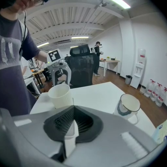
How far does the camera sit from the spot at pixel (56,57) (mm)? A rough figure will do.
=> 199 millimetres
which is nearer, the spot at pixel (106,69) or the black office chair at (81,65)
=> the black office chair at (81,65)
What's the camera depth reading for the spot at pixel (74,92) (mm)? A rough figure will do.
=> 320 millimetres
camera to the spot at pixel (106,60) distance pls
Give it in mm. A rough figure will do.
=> 2086 millimetres
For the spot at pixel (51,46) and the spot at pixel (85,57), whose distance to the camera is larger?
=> the spot at pixel (51,46)
